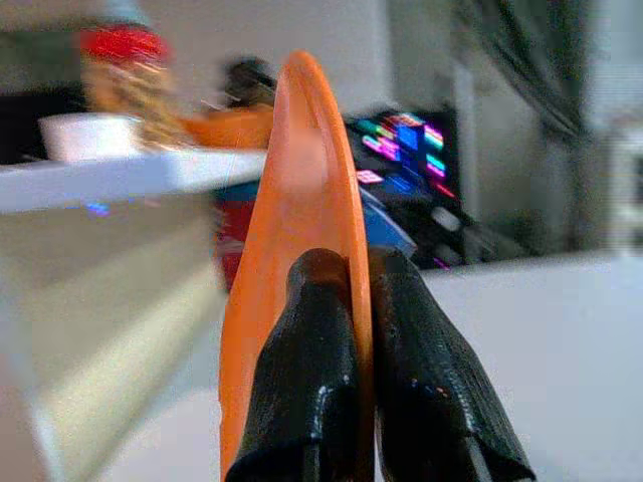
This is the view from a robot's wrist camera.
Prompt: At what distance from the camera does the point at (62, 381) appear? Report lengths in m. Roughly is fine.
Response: That's 0.43 m.

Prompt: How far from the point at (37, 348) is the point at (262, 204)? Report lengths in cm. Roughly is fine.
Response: Roughly 35 cm in a straight line.

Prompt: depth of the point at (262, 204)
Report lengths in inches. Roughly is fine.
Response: The point at (262, 204) sits about 8 in away.

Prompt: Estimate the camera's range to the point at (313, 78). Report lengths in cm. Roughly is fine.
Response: Looks like 11 cm.

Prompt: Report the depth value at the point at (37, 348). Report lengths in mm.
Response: The camera is 399 mm from the point at (37, 348).

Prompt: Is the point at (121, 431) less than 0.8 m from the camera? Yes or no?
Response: yes

